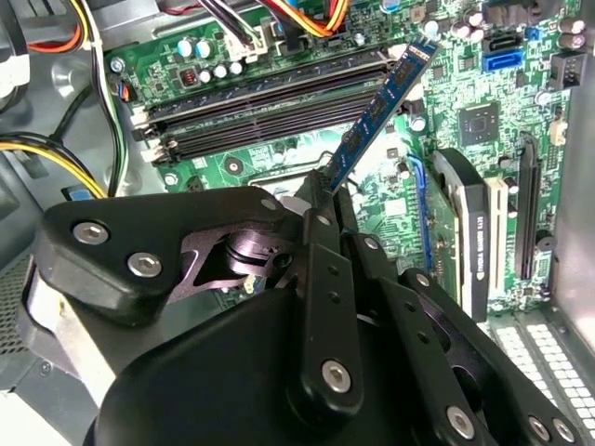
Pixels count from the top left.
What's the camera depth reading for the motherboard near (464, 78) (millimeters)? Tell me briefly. Maybe 196 millimetres.
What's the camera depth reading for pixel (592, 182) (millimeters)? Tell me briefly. Maybe 198 millimetres.
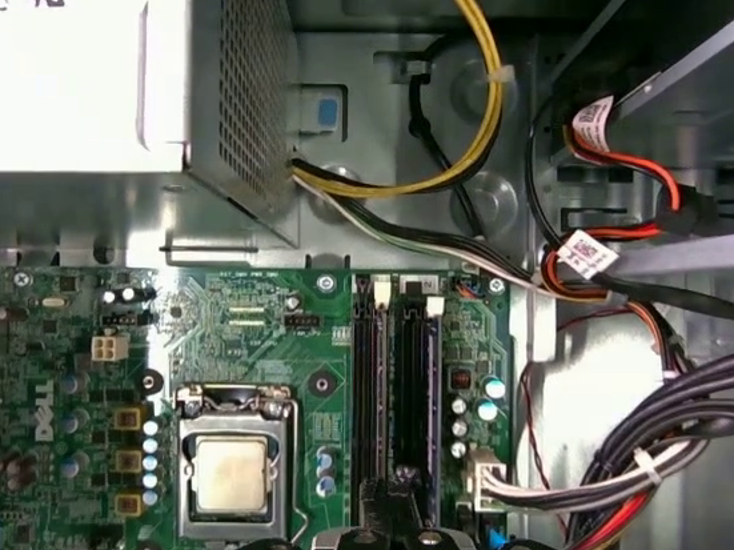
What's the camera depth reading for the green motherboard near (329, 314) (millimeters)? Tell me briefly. Maybe 227 millimetres.
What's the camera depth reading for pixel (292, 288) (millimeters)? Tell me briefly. Maybe 228 millimetres.
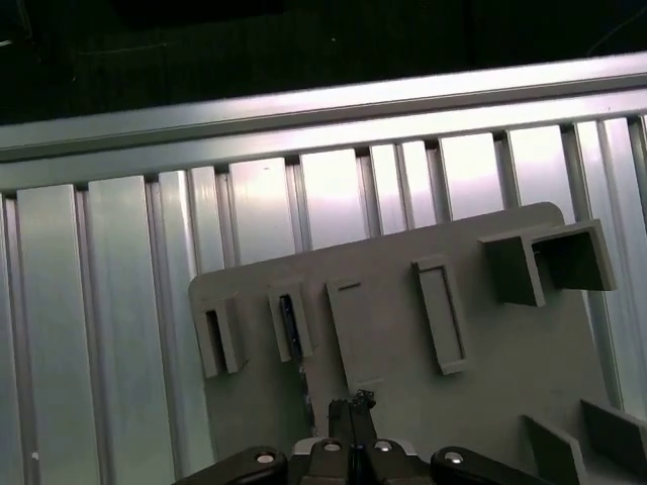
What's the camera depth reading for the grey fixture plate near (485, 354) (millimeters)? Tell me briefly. Maybe 213 millimetres.
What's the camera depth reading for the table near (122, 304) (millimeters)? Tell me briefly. Maybe 217 millimetres.
